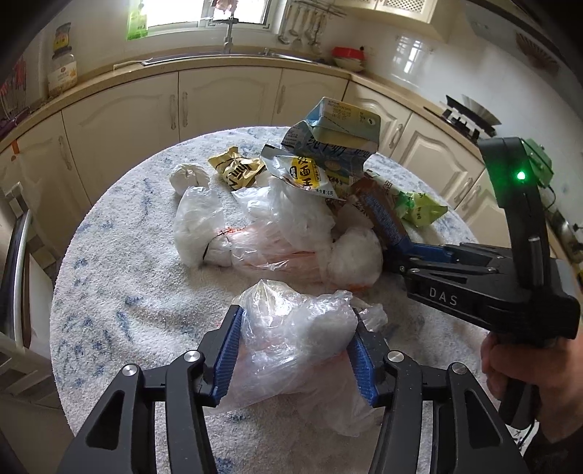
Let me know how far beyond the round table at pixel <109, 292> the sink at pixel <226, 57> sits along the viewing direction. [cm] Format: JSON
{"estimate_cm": 45.1}
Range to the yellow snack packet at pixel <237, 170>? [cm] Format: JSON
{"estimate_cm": 20.2}
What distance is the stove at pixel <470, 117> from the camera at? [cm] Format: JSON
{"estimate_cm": 66.9}
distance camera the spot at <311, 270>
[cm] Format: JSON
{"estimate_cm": 15.5}
